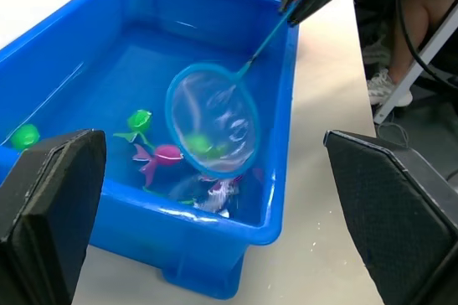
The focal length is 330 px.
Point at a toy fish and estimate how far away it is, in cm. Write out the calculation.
Position in the image: (138, 121)
Edges: (134, 140), (143, 109)
Span in the image = sqrt((143 - 134)^2 + (140 - 109)^2) = 32 px
Physical span ≈ 2.5 cm
Distance from the camera = focal length * physical span / span in the image = 330 * 2.5 / 32 = 25.8 cm
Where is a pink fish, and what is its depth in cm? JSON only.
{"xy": [168, 155], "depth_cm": 24.3}
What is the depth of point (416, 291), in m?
0.062
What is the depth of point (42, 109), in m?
0.266
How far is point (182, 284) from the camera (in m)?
0.207
